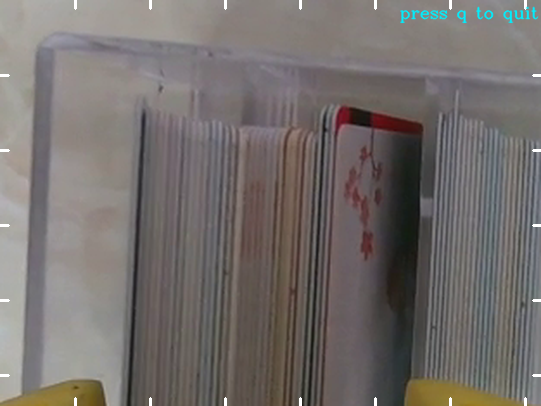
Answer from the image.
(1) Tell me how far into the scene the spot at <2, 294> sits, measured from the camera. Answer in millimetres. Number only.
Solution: 169
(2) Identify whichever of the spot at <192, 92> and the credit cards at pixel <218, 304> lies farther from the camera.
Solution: spot at <192, 92>
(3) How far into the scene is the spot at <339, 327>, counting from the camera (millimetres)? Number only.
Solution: 98
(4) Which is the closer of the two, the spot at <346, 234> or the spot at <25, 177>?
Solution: spot at <346, 234>
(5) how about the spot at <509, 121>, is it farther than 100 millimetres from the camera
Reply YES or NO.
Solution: YES
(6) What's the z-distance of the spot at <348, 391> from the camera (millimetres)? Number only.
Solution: 102
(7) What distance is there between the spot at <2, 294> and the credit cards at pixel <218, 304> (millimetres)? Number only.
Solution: 95
